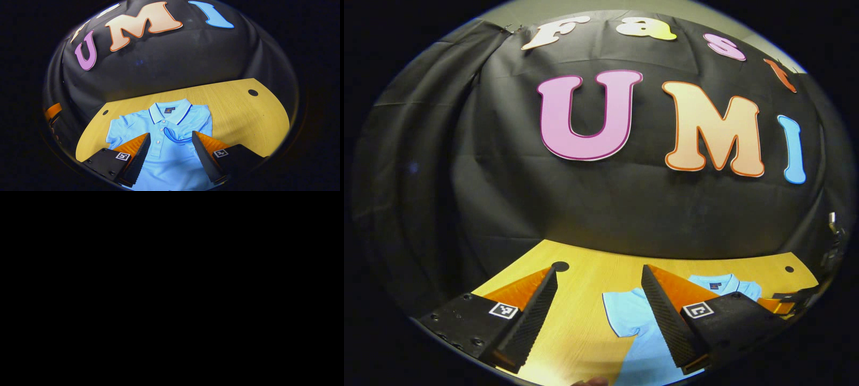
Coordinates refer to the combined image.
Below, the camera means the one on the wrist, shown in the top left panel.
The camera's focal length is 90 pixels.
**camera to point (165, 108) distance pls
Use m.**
Approximately 0.348 meters.

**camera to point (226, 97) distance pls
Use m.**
Approximately 0.293 meters.

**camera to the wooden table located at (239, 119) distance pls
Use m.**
Approximately 0.191 meters.

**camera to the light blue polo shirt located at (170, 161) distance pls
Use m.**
Approximately 0.152 meters.

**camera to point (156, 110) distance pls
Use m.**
Approximately 0.339 meters.

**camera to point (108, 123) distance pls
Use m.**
Approximately 0.329 meters.

